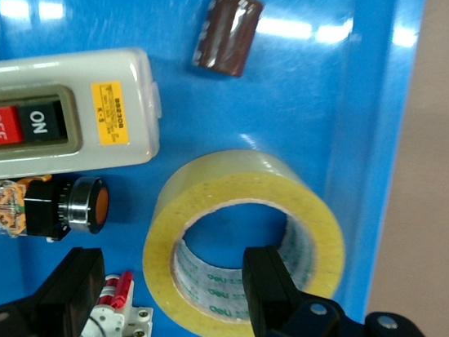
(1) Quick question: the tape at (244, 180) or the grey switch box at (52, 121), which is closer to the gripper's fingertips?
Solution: The tape.
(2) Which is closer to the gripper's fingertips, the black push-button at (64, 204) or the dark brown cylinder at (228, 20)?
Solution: The black push-button.
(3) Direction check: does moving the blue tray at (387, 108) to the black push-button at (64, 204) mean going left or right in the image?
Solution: Left.
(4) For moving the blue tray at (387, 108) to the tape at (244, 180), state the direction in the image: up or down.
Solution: Down.
